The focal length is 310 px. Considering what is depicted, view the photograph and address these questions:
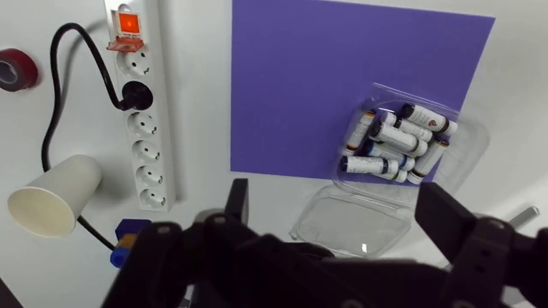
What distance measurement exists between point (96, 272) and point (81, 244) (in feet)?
0.253

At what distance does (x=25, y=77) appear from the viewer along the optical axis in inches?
16.33

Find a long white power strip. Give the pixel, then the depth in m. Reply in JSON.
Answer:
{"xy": [143, 137], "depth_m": 0.441}

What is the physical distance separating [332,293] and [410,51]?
1.364ft

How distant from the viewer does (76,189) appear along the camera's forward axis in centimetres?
44.1

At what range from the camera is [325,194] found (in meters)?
0.530

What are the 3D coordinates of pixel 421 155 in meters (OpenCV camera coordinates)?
(0.214, 0.001, 0.462)

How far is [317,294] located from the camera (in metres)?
0.072

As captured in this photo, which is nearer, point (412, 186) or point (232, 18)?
point (232, 18)

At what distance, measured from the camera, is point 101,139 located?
0.485 m

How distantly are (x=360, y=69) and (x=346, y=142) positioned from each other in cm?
10.4

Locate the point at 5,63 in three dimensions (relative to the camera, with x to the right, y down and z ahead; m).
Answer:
(-0.349, -0.118, 0.406)

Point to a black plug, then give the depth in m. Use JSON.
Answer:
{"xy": [138, 95], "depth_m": 0.401}

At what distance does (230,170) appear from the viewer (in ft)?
1.672

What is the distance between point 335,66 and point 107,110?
33.4 cm

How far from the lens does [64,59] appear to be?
1.391 ft

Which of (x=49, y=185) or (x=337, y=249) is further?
(x=337, y=249)

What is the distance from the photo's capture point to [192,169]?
51.0cm

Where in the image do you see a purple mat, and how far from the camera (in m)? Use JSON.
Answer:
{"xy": [291, 86], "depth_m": 0.439}

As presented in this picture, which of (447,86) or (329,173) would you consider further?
(329,173)
